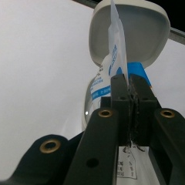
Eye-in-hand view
(1) The bowl at pixel (141, 31) closer than 7.1 cm to the lens?
Solution: nope
(2) How far into the scene is pixel (169, 134), counting from the camera? Roughly is fine.
Solution: 6 cm
(3) quick check: pixel (177, 64) or pixel (64, 146) closer to cam?
Solution: pixel (64, 146)
(4) what depth is pixel (158, 150) at
Roughly is fine.
Solution: 8 cm
(5) Find out if pixel (142, 28) is farther than 40 cm from the camera
Solution: nope
(6) What's the camera depth reading for pixel (54, 48)? Roughly is fine.
Solution: 34 cm
